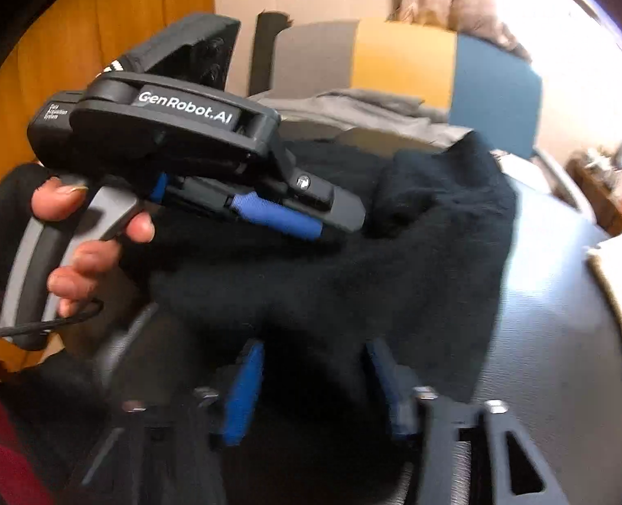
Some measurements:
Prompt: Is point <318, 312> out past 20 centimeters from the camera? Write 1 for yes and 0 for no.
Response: 0

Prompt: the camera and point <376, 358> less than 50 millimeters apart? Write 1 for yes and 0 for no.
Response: 0

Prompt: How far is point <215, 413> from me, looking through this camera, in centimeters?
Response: 6

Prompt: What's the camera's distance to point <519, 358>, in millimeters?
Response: 120

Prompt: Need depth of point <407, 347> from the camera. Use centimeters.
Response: 12

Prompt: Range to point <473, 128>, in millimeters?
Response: 690

